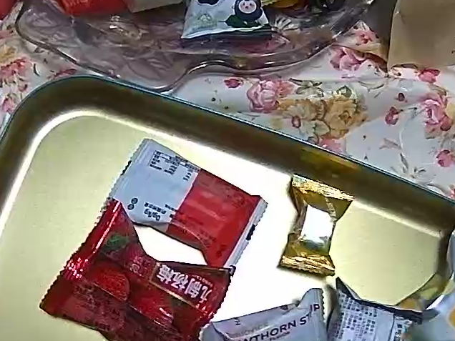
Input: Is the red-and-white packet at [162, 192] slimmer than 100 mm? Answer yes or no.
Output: yes
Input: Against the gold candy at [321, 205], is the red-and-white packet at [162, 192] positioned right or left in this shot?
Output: left
